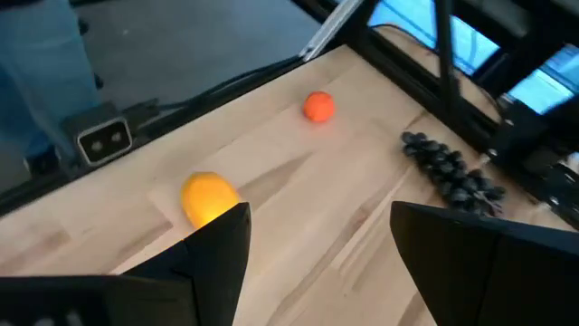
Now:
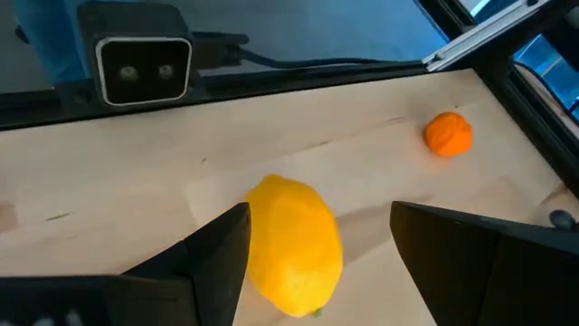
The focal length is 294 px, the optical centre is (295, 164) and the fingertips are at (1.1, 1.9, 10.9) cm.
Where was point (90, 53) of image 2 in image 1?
[75, 144]
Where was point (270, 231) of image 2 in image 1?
[193, 203]
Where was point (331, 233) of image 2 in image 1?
[232, 196]
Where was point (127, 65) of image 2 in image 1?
[94, 142]
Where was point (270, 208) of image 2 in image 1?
[191, 191]
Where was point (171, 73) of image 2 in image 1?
[119, 137]
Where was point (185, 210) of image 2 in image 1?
[151, 208]
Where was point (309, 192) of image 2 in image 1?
[215, 176]
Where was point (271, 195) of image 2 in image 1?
[190, 184]
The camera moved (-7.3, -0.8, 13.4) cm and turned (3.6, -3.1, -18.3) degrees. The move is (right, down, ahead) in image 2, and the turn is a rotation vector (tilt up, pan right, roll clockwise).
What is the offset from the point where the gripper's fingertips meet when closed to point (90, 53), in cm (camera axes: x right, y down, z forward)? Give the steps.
Same point in image 1: (75, 144)
Lens distortion: small
With the camera's turn undone = (75, 144) rotated by (-3.6, 3.1, 18.3) degrees = (114, 100)
Parallax in y = 100 - 53 = 47 px
Pixels from centre = 100 - 164 = -64 px
Depth = (focal length * move down - pixels from centre * move ahead) / parallax = (294 * (-0.8) - (-64) * 13.4) / 47 = (-235.2 - (-857.6)) / 47 = 622.4 / 47 = 13.2 cm
Right of the camera = (x - centre x) * depth / focal length = (90 - 295) * 13.2 / 294 = -9.2 cm
Down from the camera = (y - centre y) * depth / focal length = (53 - 164) * 13.2 / 294 = -5.0 cm
Offset = (right, down, depth) - fingertips = (-9.2, -5.0, 13.2) - (1.1, 1.9, 10.9) = (-10.3, -6.9, 2.3) cm
If I closed now, would that point be between the fingertips? no
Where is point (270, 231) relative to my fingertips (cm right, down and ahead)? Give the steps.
Same point in image 1: (193, 203)
Lens distortion: small
With the camera's turn undone = (193, 203) rotated by (-3.6, 3.1, 18.3) degrees = (200, 189)
Parallax in x = 200 - 270 = -70 px
Pixels from centre = 200 - 295 = -95 px
Depth = (focal length * move right - pixels from centre * move ahead) / parallax = (294 * (-7.3) - (-95) * 13.4) / (-70) = (-2146.2 - (-1273)) / (-70) = -873.2 / (-70) = 12.5 cm
Right of the camera = (x - centre x) * depth / focal length = (270 - 295) * 12.5 / 294 = -1.1 cm
Down from the camera = (y - centre y) * depth / focal length = (231 - 164) * 12.5 / 294 = 2.8 cm
Offset = (right, down, depth) - fingertips = (-1.1, 2.8, 12.5) - (1.1, 1.9, 10.9) = (-2.2, 0.9, 1.6) cm
If I closed now, would that point be between the fingertips? maybe
